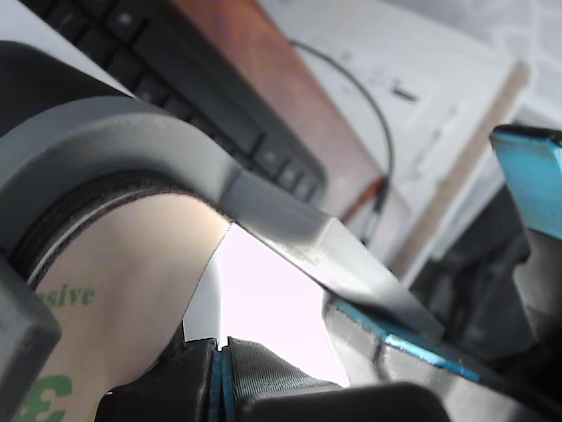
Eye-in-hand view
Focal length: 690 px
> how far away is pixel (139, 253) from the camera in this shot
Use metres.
0.103
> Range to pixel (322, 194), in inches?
31.6
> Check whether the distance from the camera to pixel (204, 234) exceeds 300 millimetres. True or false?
False.
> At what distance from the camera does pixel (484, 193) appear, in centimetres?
206.6
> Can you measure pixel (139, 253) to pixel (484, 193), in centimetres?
207.2
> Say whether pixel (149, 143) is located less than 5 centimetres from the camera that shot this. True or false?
False.
